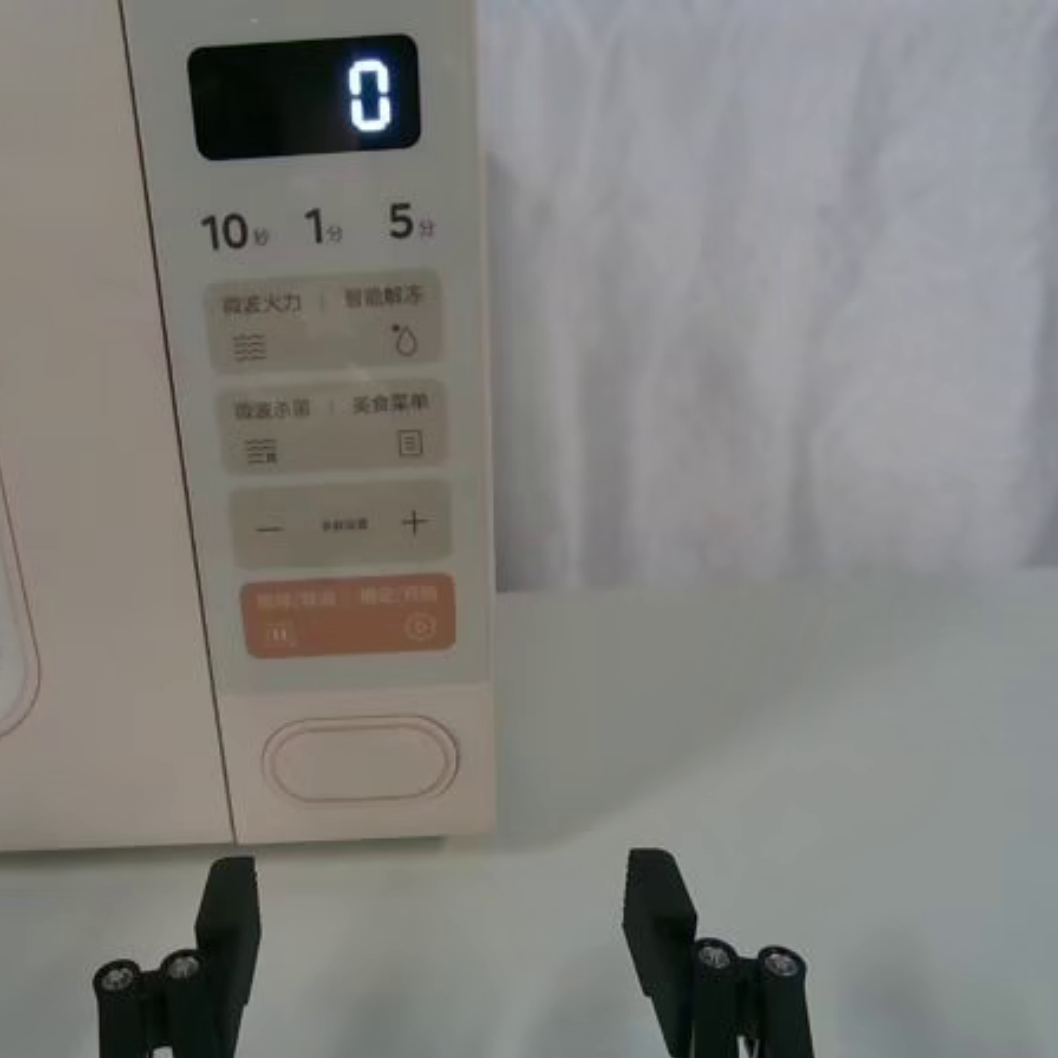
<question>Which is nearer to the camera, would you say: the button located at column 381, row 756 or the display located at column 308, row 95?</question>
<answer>The display</answer>
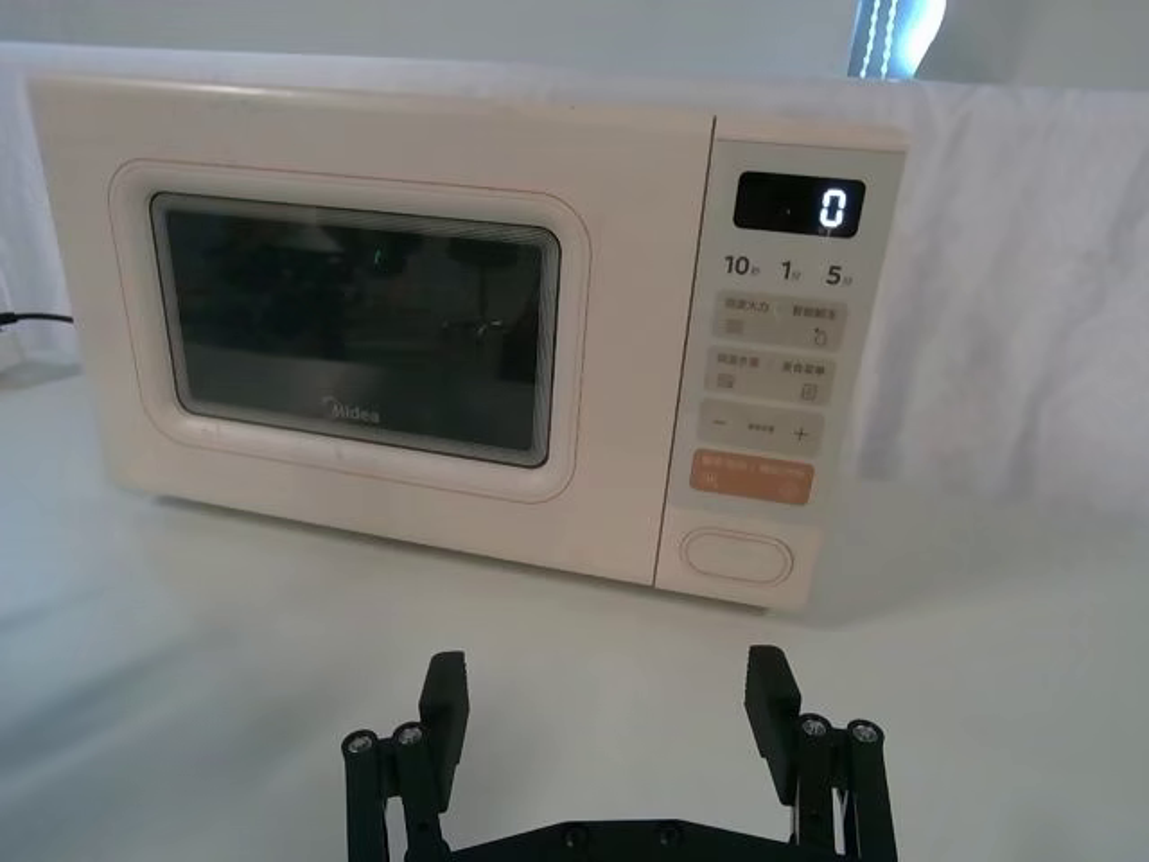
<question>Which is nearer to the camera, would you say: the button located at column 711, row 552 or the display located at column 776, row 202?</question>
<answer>The display</answer>
